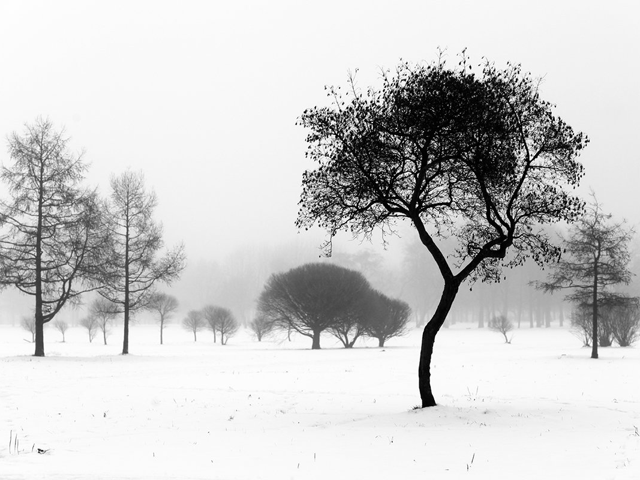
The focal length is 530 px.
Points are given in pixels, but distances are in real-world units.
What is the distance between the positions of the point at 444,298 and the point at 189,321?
5928 cm

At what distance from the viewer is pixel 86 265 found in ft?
91.5

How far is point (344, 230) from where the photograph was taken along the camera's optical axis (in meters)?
14.7

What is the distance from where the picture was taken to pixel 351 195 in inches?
535

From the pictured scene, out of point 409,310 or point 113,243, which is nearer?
point 113,243

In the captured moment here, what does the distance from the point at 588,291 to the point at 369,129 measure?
25.3 metres

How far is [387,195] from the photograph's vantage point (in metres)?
13.5

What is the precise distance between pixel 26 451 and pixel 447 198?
11348 mm

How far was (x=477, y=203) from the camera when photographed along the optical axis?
1444 cm

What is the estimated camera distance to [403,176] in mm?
13975

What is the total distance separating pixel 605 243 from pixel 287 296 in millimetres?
24782

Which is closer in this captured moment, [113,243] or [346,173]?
[346,173]

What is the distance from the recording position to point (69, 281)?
27.9 m

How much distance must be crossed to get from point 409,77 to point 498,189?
388cm

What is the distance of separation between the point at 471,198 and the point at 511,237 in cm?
169

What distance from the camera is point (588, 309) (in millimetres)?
38788

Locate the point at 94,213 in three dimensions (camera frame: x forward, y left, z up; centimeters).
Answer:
(2794, 1187, 137)

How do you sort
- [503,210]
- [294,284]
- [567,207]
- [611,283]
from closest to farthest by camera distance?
[567,207], [503,210], [611,283], [294,284]

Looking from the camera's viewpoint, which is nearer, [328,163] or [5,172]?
[328,163]

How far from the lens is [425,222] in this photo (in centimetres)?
1539

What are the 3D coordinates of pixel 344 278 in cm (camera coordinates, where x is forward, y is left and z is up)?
(4660, -214, -337)

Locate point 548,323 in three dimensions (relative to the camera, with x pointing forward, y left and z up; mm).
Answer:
(78365, -33287, -12191)

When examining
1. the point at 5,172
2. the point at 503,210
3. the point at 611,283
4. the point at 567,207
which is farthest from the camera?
the point at 611,283
